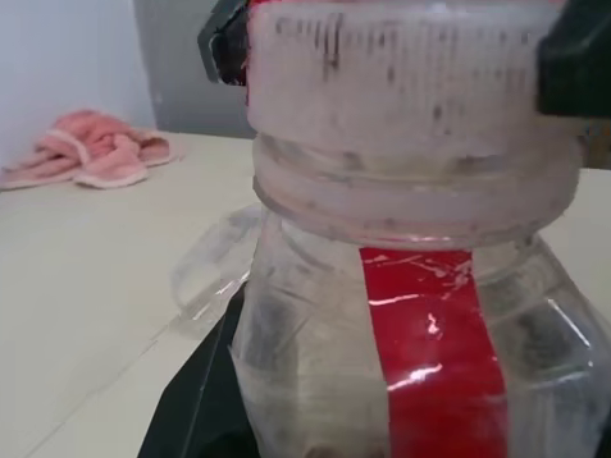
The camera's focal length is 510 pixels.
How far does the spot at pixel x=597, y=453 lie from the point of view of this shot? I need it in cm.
5.6

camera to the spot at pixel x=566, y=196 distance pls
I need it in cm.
6.2

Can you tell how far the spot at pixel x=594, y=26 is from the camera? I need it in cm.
5.9

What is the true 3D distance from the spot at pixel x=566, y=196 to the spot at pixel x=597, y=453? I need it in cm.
3.1

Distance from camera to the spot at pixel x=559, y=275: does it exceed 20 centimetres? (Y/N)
N

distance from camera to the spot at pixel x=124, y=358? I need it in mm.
315

